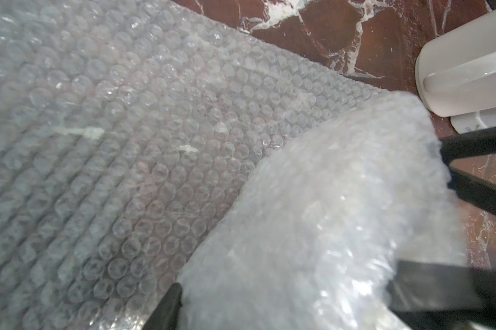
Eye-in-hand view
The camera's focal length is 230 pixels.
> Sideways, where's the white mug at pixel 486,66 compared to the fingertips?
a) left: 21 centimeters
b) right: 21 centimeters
b)
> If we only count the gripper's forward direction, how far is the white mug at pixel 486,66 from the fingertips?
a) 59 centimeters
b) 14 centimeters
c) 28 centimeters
b)
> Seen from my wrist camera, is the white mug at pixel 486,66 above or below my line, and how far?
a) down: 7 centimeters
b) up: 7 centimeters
b)
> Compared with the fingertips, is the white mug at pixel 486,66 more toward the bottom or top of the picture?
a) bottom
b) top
b)
